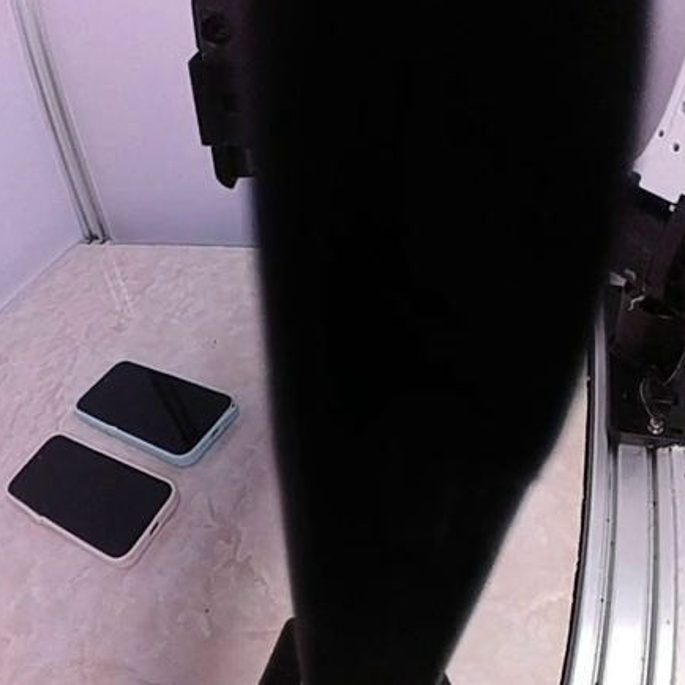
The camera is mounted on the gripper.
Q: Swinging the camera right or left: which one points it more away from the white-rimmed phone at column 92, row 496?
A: Right.
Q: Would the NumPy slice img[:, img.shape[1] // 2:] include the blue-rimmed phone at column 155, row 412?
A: No.
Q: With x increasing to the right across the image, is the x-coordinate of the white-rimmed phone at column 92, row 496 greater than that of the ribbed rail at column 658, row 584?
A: No.
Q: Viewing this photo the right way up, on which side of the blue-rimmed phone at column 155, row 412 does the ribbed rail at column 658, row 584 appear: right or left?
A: Right.
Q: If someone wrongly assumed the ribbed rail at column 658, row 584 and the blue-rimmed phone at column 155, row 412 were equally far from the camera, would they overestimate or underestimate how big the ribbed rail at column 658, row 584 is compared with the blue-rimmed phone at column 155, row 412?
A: Overestimate.
